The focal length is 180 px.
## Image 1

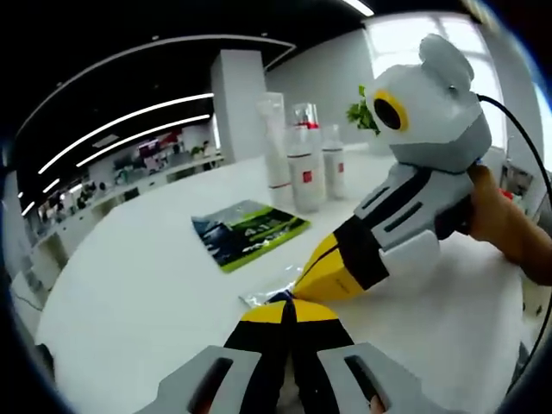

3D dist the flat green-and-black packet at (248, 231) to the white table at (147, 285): 14.3 cm
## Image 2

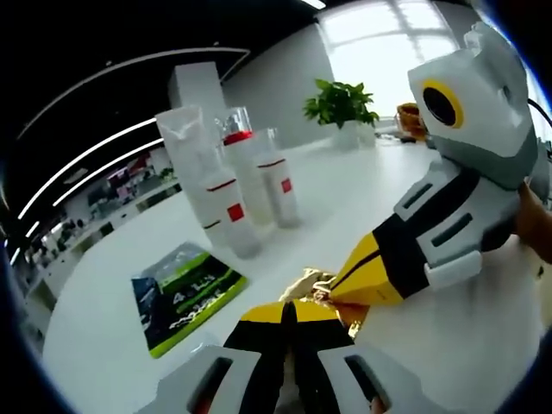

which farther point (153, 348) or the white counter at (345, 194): the white counter at (345, 194)
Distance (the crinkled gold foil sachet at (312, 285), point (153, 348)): 14.9 cm
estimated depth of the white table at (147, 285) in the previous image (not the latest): 14.6 cm
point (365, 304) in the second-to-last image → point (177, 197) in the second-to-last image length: 55.0 cm
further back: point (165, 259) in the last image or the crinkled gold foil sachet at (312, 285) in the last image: point (165, 259) in the last image
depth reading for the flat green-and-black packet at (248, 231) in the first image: 22.8 cm
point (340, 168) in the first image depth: 27.5 cm
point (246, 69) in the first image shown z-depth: 214.5 cm
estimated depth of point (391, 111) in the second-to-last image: 7.8 cm
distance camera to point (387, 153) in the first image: 74.2 cm
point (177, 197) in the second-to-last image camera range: 48.5 cm
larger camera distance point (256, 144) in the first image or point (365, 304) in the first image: point (256, 144) in the first image
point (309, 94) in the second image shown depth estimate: 210.8 cm
